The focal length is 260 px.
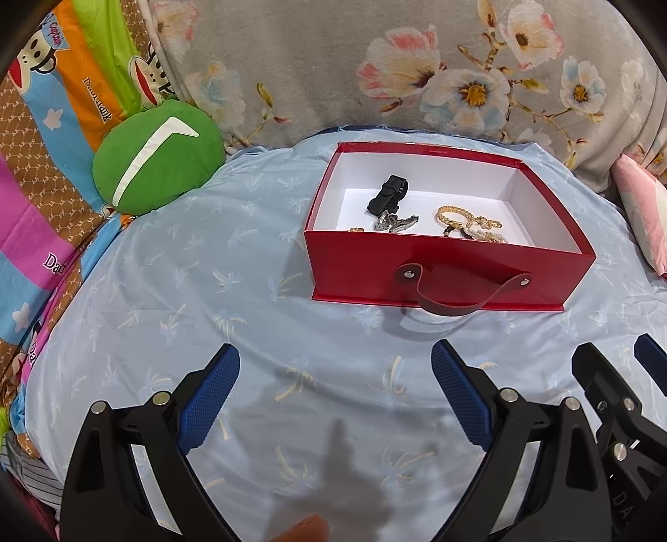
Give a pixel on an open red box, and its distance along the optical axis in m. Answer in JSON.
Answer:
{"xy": [362, 266], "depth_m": 0.238}

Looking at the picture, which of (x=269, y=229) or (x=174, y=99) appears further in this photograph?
(x=174, y=99)

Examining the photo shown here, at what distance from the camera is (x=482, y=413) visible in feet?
0.20

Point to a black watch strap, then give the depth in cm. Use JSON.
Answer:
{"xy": [388, 194], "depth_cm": 36.9}

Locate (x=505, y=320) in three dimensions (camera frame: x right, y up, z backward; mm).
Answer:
(192, -56, -235)

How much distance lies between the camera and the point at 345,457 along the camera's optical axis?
0.17m

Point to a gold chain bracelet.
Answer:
(457, 216)

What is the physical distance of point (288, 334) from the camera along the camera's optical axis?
253mm

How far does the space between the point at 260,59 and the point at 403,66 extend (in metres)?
0.30

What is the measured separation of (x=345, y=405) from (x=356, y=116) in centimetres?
57.4

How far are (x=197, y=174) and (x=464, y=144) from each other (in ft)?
2.07

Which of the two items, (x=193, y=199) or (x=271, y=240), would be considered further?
(x=193, y=199)

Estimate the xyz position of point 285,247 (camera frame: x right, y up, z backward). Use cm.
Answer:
(-6.6, 3.2, -34.9)

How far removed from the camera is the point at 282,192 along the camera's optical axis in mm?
457

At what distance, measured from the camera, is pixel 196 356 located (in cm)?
23.8

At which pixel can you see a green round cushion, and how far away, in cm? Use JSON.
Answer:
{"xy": [156, 161], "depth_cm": 45.9}

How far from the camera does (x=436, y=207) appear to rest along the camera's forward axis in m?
0.38

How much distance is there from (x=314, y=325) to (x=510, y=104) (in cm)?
62.6

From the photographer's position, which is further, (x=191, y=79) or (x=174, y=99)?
(x=174, y=99)

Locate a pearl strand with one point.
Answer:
(488, 236)

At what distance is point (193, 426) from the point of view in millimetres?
64

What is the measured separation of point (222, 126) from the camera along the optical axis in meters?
0.56

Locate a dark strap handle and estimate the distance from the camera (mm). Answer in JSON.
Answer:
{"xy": [449, 310], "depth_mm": 203}
